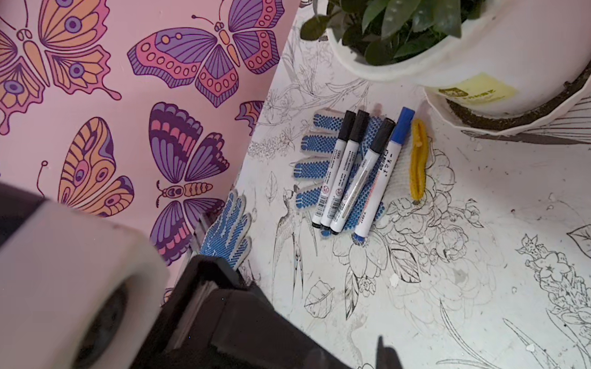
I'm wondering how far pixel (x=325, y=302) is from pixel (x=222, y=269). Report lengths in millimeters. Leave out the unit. 295
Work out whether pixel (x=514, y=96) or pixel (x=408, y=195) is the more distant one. pixel (x=408, y=195)
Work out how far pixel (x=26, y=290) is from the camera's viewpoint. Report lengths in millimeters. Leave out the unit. 69
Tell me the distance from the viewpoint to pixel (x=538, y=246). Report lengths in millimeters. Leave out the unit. 243
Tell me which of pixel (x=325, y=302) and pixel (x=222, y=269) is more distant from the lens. pixel (x=325, y=302)
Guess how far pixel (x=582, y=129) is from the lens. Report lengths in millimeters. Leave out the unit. 227
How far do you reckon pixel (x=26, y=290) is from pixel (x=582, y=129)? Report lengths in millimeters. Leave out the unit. 298
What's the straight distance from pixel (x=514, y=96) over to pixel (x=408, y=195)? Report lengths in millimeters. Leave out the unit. 141
